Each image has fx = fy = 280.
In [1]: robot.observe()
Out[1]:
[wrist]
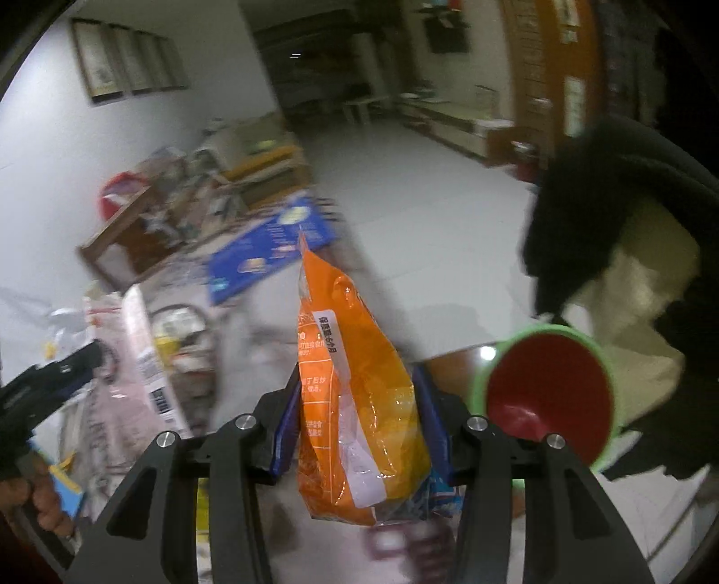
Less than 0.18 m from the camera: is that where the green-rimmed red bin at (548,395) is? no
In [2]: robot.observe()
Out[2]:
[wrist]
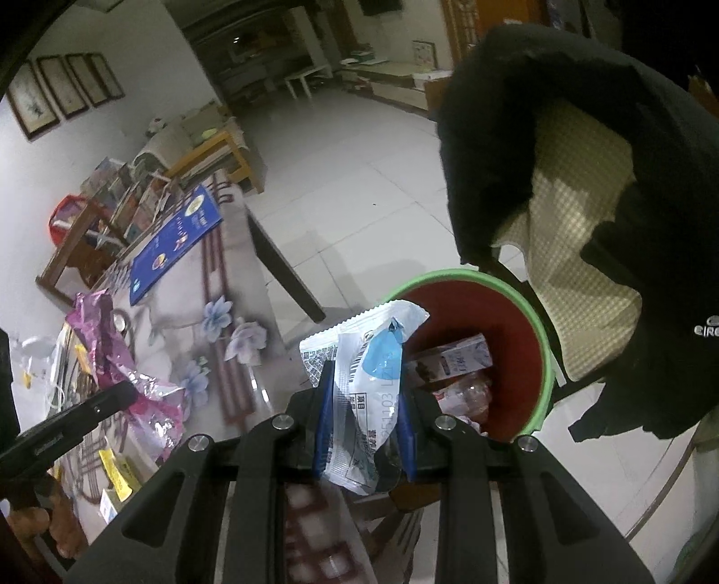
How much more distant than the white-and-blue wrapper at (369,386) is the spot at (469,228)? approximately 0.4 m
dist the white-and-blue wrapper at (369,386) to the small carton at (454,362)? approximately 0.3 m
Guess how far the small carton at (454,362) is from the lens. approximately 0.4 m
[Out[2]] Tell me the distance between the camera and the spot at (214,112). approximately 2.4 m
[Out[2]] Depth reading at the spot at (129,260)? approximately 0.5 m
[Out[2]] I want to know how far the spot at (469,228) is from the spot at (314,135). approximately 2.4 m
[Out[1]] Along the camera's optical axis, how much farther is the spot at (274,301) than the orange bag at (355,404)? approximately 0.3 m
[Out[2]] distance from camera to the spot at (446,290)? approximately 0.4 m
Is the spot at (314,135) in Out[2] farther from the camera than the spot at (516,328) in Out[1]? yes
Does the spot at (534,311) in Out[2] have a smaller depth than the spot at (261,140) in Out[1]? yes
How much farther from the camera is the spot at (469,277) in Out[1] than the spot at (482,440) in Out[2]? 1.2 m
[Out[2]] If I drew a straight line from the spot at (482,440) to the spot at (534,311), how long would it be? approximately 0.3 m
